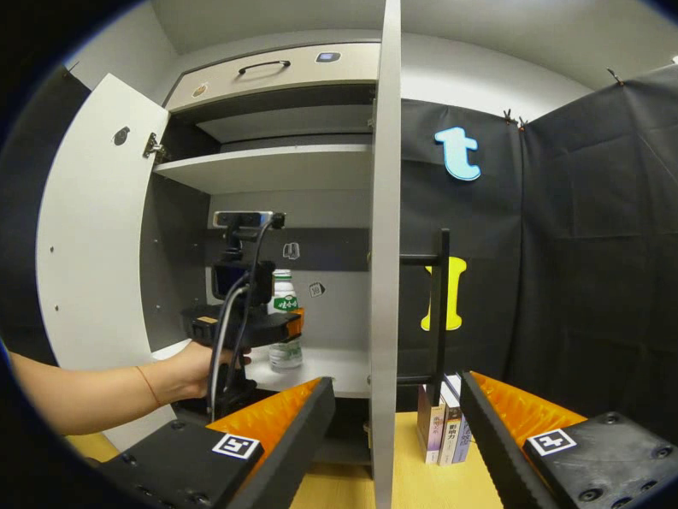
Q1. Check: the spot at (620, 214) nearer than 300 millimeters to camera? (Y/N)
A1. N

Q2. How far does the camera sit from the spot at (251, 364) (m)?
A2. about 0.525 meters

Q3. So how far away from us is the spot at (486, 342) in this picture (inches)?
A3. about 40.0 inches

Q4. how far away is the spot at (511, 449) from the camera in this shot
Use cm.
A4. about 5.5 centimeters

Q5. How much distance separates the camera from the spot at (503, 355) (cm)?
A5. about 100.5 centimeters

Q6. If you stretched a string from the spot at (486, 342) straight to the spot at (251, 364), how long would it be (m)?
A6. about 0.973 meters

